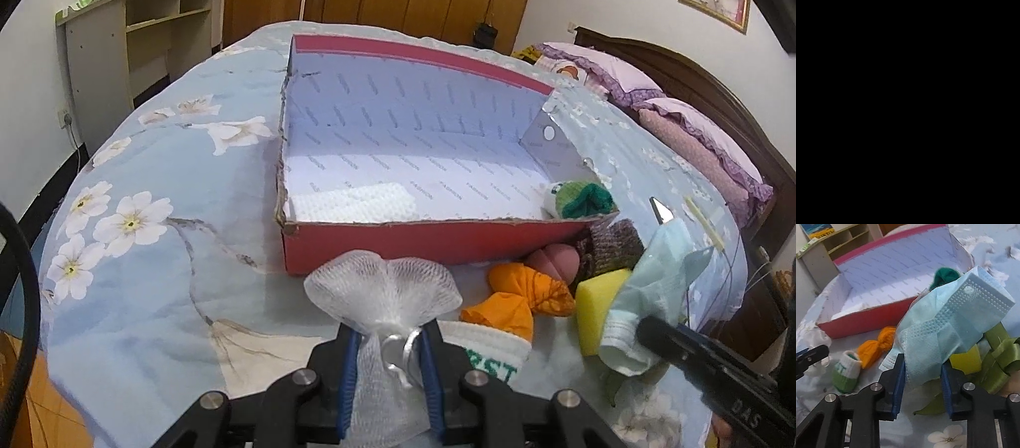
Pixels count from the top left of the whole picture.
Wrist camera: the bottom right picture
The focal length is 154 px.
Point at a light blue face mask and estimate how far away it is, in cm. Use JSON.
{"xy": [948, 320], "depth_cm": 10.2}
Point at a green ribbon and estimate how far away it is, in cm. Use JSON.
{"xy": [1003, 360], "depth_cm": 11.2}
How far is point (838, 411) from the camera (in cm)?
5.8
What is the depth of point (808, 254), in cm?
110.3
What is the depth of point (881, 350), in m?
0.198
